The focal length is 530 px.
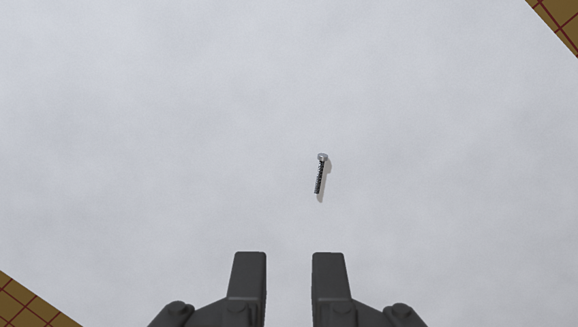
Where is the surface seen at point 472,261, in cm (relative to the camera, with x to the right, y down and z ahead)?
(10.7, 5.7, 31.0)

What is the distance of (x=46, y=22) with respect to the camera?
0.869 feet

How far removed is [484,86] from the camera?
0.897ft

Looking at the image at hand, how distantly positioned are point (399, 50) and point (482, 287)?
0.498ft

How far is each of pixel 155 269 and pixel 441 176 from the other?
174mm

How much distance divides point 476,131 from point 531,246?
8.0 centimetres

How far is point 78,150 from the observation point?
0.29 meters

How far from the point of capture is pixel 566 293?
0.32m

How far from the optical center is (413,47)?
267 millimetres

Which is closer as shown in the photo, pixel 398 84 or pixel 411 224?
pixel 398 84

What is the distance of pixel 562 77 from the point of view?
271 mm

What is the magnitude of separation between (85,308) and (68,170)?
0.297ft

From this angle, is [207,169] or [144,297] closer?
[207,169]

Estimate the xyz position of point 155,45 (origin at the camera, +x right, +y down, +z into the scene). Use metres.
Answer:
(-0.067, -0.060, 0.268)

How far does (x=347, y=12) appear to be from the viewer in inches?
10.28

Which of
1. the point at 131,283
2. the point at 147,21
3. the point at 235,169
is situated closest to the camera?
the point at 147,21

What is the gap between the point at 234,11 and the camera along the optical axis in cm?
26.2

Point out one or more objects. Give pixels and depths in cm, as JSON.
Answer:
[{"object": "bolt", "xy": [322, 161], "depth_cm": 28.5}]
